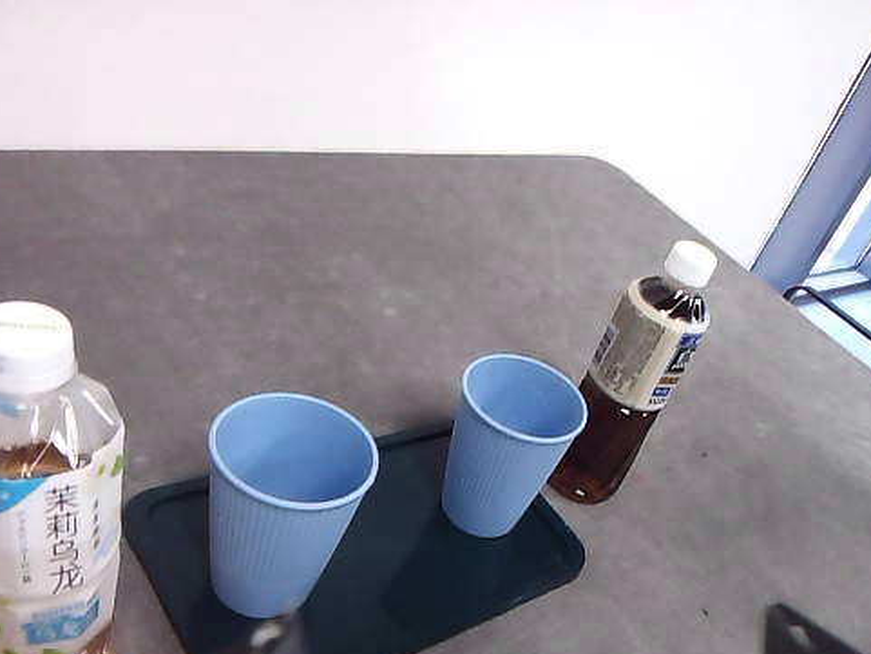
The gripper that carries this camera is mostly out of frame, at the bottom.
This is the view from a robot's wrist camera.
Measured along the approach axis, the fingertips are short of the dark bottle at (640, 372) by 431 mm.
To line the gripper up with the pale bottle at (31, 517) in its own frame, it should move 185 mm left and 63 mm down.
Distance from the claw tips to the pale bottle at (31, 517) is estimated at 258 mm.
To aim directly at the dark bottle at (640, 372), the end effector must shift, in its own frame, down.
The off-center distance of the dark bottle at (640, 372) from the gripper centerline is 70 mm right.
